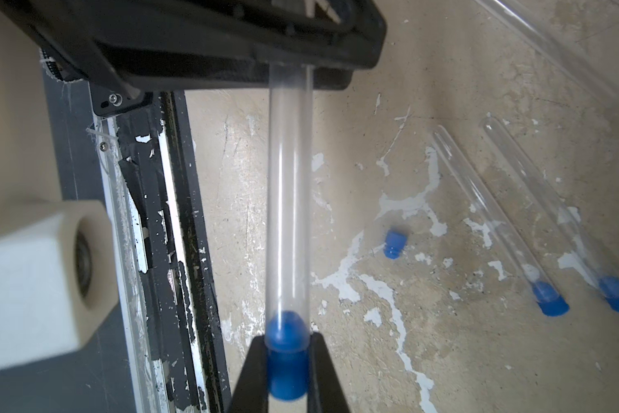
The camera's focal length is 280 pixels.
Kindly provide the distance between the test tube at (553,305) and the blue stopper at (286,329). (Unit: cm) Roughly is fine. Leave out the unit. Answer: 24
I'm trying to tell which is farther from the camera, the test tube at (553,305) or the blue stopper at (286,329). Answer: test tube
